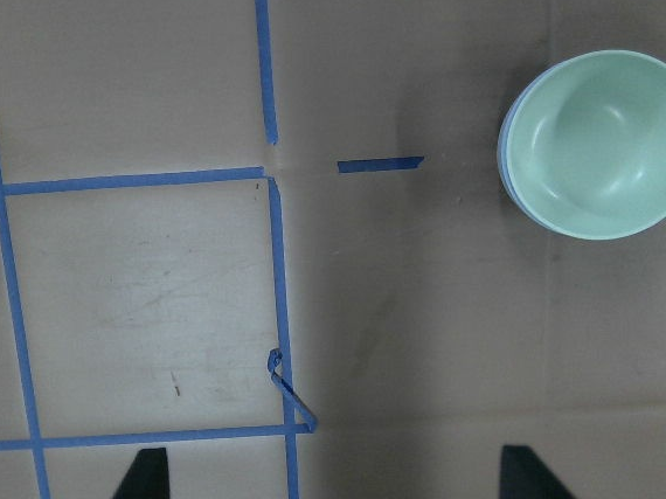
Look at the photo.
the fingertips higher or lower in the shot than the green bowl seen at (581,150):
lower
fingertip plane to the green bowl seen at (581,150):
30.5 centimetres
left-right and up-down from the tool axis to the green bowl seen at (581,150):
right: 22.2 centimetres and up: 11.4 centimetres
